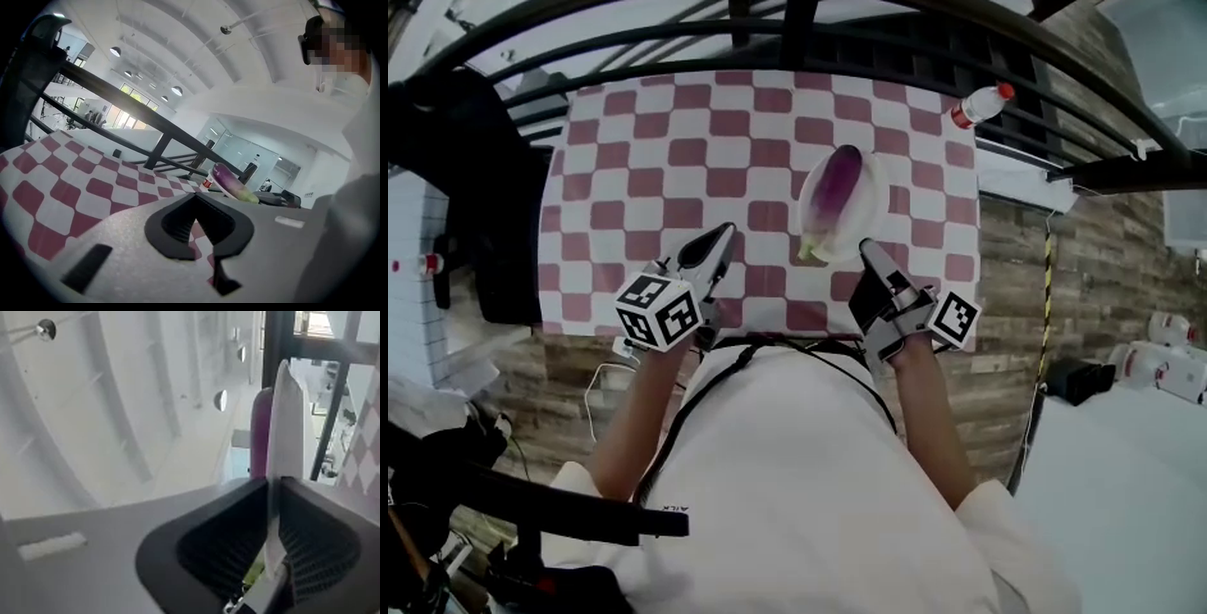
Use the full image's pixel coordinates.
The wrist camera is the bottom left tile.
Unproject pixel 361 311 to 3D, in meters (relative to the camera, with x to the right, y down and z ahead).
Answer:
(0.411, -0.360, 0.312)

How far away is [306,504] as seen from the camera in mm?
85

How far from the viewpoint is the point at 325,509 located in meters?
0.074

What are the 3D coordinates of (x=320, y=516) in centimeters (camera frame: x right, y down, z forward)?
(4.8, 2.5, 7.6)

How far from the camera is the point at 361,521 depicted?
0.061m

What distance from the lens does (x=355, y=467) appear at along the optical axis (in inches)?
19.85

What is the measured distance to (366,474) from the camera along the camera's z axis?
1.411 feet

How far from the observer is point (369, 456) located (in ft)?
1.356

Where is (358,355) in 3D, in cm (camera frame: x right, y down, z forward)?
(45.0, -27.3, 39.8)

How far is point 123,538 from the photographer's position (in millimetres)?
77

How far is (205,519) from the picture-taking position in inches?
3.32

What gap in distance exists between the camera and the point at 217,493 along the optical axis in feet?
0.331

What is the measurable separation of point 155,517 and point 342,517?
0.068m
